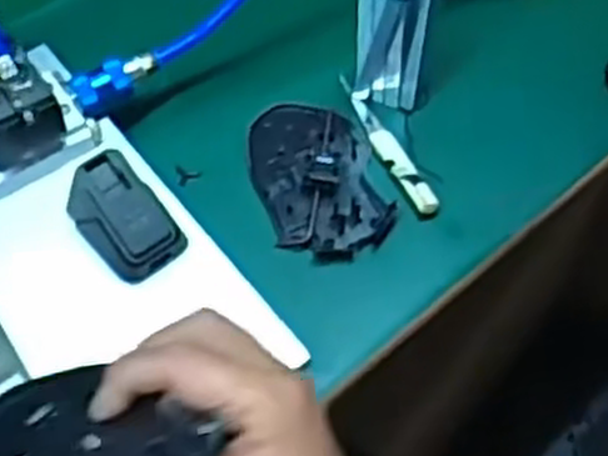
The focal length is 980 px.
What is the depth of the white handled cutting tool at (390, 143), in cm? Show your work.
Opposite edges: (339, 77), (435, 215)
True size parallel to the image plane ≈ 10.5 cm
Apparent size = √((435 - 339)² + (215 - 77)²) = 168 px
Distance from the camera = focal length × true size / apparent size = 980 × 10.5 / 168 = 61.2 cm
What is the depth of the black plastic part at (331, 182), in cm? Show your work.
Opposite edges: (277, 104), (349, 258)
True size parallel to the image plane ≈ 10.3 cm
Apparent size = √((349 - 277)² + (258 - 104)²) = 170 px
Distance from the camera = focal length × true size / apparent size = 980 × 10.3 / 170 = 59.4 cm
